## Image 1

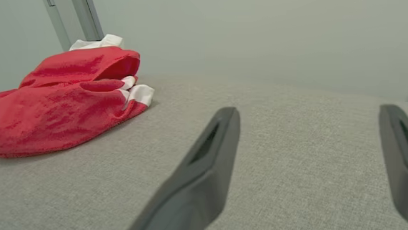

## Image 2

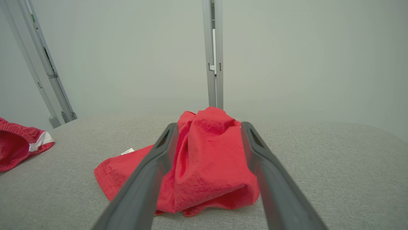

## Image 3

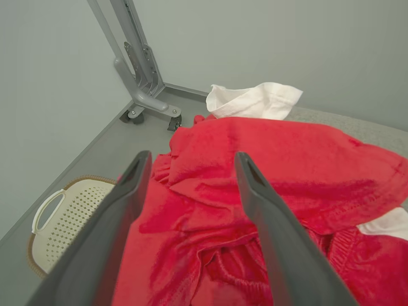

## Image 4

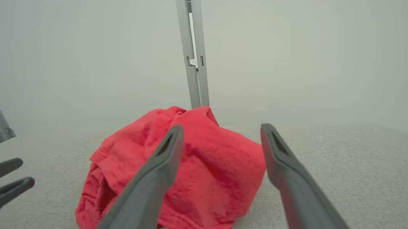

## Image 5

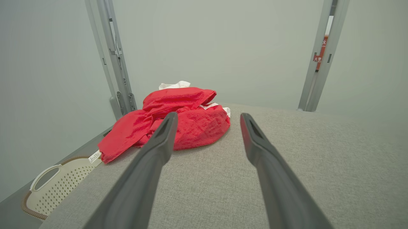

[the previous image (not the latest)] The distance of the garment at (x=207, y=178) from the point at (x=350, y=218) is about 18.2 cm.
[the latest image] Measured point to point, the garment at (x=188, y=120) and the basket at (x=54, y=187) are 61.3 cm apart.
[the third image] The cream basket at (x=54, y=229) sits 49.1 cm from the camera.
